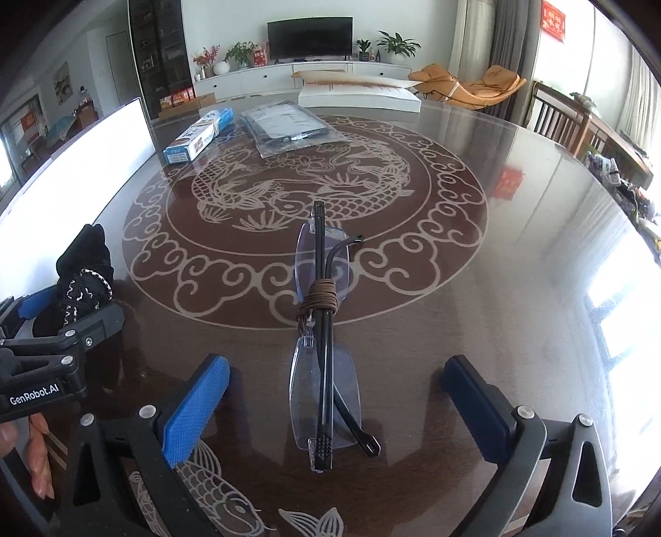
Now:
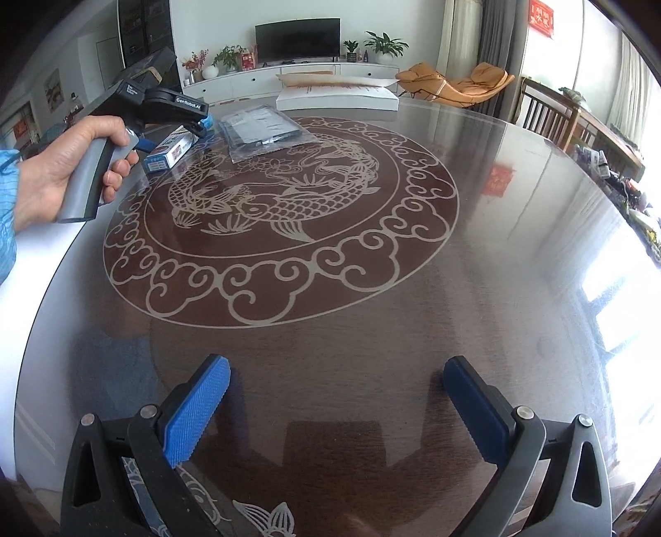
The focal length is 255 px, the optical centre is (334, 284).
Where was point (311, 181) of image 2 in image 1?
[345, 180]
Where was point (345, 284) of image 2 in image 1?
[390, 287]
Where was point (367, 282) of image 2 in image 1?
[410, 285]
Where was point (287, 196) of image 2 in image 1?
[322, 195]
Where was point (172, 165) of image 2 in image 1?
[193, 158]
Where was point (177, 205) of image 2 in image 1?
[203, 199]
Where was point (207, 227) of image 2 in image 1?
[239, 223]
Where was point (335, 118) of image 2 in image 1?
[360, 118]
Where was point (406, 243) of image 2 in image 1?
[443, 246]
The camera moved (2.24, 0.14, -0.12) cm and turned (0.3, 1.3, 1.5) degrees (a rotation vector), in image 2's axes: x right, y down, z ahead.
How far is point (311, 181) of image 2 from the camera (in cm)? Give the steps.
In image 1: (345, 180)
Lens distortion: too large to triangulate
Depth ~ 20.9 cm
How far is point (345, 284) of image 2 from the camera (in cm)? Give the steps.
In image 1: (390, 287)
Lens distortion: small
Without the rotation = (390, 287) rotated by (-0.3, -1.3, -1.5) degrees = (384, 287)
Parallax in x = 384 - 345 = 39 px
Pixels from centre = 384 - 334 = 50 px
Depth = (focal length * move right - pixels from centre * move ahead) / parallax = (255 * 2.24 - 50 * (-0.12)) / 39 = (571.2 - (-6)) / 39 = 577.2 / 39 = 14.8 cm
